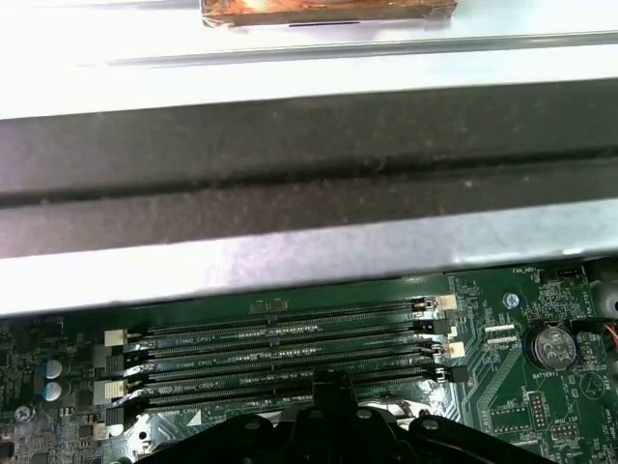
Operator: Is the case wall at [309, 145] at a shallower depth than the spot at pixel [602, 296]? (Y/N)
Robot: Y
Operator: Is the spot at pixel [294, 270] at a shallower depth than the spot at pixel [346, 21]? (Y/N)
Robot: Y
Operator: Is the spot at pixel [574, 349] at a shallower depth than the spot at pixel [252, 418]? (Y/N)
Robot: N
